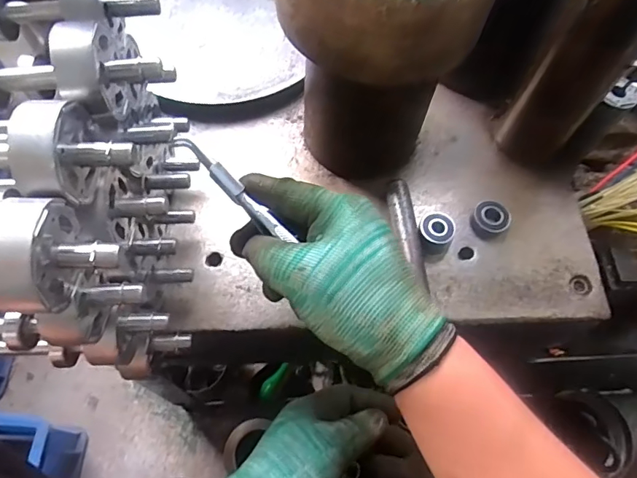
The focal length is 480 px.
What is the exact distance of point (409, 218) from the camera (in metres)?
0.427

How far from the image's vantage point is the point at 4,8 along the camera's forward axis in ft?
0.908

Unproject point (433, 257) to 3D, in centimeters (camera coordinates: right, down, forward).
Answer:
(10.3, 1.7, 43.0)

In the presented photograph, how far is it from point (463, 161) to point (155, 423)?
0.621 metres

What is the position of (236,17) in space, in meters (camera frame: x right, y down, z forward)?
(-0.090, -0.243, 0.525)

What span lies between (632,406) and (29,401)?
39.14 inches

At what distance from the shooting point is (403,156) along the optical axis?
18.25 inches

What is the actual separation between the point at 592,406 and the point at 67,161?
0.733 m

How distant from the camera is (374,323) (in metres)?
0.259

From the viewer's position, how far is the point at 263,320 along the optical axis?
1.305 ft

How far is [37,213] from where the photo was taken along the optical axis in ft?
0.673

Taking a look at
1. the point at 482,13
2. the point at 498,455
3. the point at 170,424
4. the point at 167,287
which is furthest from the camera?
the point at 170,424

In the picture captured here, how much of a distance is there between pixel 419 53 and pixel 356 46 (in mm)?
40

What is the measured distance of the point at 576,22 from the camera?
368mm

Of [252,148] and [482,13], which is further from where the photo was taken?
[252,148]

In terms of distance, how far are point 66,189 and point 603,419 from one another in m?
0.729

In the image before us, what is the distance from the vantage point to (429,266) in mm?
428

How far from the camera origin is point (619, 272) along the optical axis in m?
0.527

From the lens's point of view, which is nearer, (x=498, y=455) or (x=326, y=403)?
(x=498, y=455)

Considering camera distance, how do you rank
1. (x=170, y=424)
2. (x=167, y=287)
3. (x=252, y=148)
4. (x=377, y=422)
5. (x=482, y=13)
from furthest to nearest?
(x=170, y=424), (x=252, y=148), (x=167, y=287), (x=377, y=422), (x=482, y=13)

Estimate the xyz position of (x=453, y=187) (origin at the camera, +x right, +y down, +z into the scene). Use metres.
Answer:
(0.131, -0.050, 0.465)

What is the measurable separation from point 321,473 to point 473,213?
0.266 m

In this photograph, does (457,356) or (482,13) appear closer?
(457,356)
